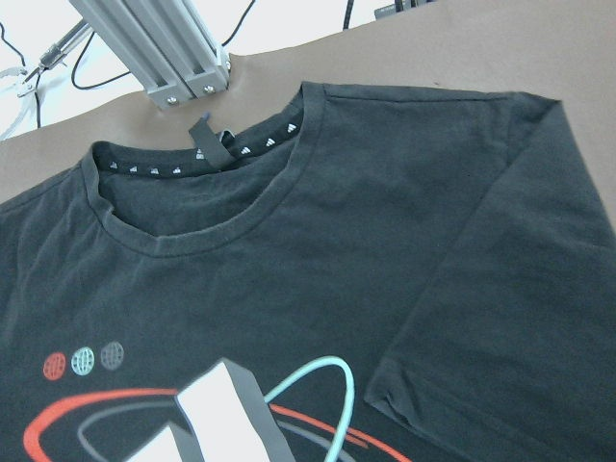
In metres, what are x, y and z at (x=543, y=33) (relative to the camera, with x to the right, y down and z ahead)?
(0.165, -0.139, 0.313)

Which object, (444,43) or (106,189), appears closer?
(444,43)

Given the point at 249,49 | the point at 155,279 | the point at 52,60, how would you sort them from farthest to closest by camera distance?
the point at 52,60
the point at 249,49
the point at 155,279

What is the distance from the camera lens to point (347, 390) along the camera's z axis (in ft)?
0.830

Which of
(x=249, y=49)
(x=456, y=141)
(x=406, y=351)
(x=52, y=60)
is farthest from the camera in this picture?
(x=52, y=60)

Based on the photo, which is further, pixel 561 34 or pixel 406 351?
pixel 561 34

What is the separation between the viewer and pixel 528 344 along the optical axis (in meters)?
0.226

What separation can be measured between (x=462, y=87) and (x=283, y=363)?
0.734 ft

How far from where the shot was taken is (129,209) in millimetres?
341

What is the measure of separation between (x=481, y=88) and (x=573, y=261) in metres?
0.141

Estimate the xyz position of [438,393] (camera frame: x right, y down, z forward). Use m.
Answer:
(0.069, 0.087, 0.236)

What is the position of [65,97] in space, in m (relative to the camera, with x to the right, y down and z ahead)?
(-0.322, -0.175, 0.588)

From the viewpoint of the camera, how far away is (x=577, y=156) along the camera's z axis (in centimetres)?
26.3

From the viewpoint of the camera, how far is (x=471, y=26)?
33.1 cm

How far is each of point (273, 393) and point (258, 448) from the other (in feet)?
0.100

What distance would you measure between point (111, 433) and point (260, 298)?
0.126 m

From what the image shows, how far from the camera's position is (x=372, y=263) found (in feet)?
0.909

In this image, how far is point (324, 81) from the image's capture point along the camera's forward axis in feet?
1.135

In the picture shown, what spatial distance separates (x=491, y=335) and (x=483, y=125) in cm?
13.6

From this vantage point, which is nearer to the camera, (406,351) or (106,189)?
(406,351)

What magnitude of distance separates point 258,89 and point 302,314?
0.189m

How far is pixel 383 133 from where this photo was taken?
30.9 centimetres

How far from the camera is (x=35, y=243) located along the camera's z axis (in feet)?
1.159
